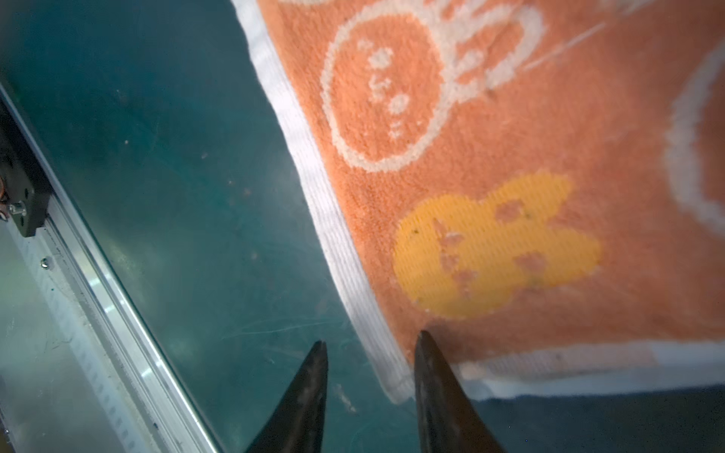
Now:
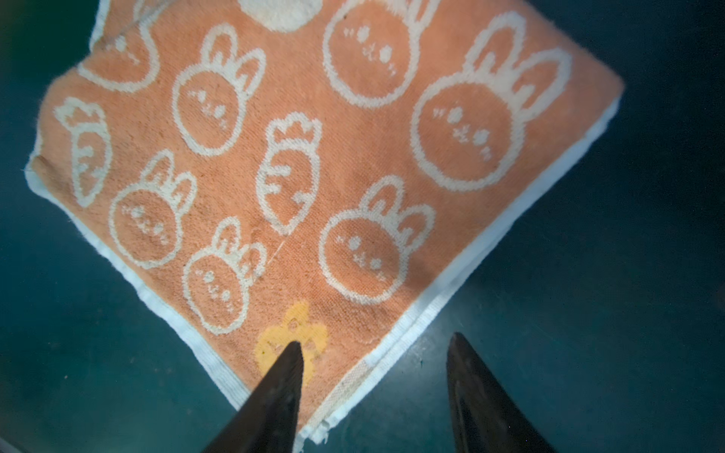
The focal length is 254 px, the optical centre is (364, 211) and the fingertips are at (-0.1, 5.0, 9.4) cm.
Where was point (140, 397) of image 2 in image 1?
[199, 207]
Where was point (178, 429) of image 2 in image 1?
[232, 268]
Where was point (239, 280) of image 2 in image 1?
[442, 83]
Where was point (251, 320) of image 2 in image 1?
[424, 168]
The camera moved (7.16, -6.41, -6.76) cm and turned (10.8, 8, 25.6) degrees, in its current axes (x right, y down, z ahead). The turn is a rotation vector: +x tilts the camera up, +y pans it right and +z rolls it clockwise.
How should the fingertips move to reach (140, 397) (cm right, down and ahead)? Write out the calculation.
In image 1: (199, 207)
Lens distortion: small, but non-square pixels can throw off triangulation
Depth ≈ 18.9 cm
Right of the camera ≈ -16.7 cm
Down from the camera ≈ 13.0 cm
From the fingertips = (right, down, depth) - fingertips = (-16.7, 13.0, 18.9) - (-0.1, 5.0, 9.4) = (-16.6, 8.0, 9.5) cm
If I closed now, would that point be between the fingertips? no
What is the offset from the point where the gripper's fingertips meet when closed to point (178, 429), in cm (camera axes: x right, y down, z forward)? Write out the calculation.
In image 1: (232, 268)
Lens distortion: small
Corrected for the turn = (232, 268) rotated by (-10.8, -8, -25.6) degrees = (227, 398)
Parallax in x = 227 - 178 = 49 px
Pixels from centre = 227 - 364 = -137 px
Depth = (focal length * move right - pixels from centre * move ahead) / parallax = (254 * 7.16 - (-137) * (-6.76)) / 49 = (1818.64 - 926.12) / 49 = 892.52 / 49 = 18.2 cm
Right of the camera ≈ -13.3 cm
Down from the camera ≈ 14.6 cm
From the fingertips = (right, down, depth) - fingertips = (-13.3, 14.6, 18.2) - (-0.1, 5.0, 9.4) = (-13.2, 9.6, 8.8) cm
If I closed now, would that point be between the fingertips? no
